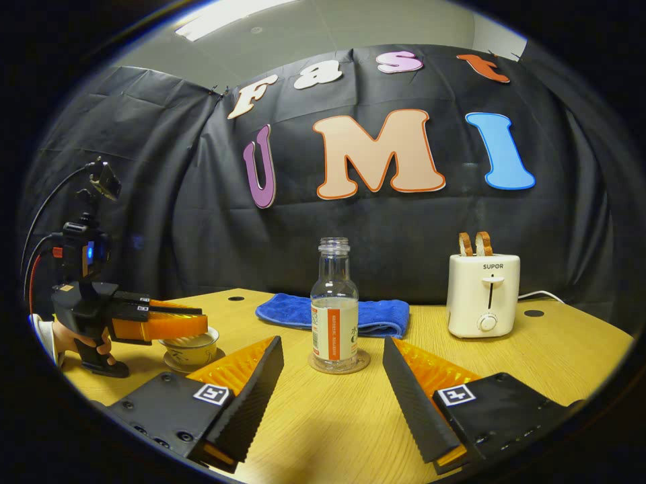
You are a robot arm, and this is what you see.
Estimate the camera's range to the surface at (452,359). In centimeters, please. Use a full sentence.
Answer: From the lens, the surface at (452,359) is about 22.7cm away.
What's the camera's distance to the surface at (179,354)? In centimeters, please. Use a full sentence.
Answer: The range from the camera to the surface at (179,354) is 18.1cm.
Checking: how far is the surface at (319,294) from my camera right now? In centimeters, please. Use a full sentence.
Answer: In this image, the depth of the surface at (319,294) is roughly 25.6cm.
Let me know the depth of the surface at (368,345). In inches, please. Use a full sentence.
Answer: The camera is separated from the surface at (368,345) by 12.8in.
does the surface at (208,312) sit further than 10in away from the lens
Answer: Yes.
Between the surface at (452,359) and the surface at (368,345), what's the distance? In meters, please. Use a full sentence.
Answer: The distance separating the surface at (452,359) and the surface at (368,345) is roughly 0.149m.
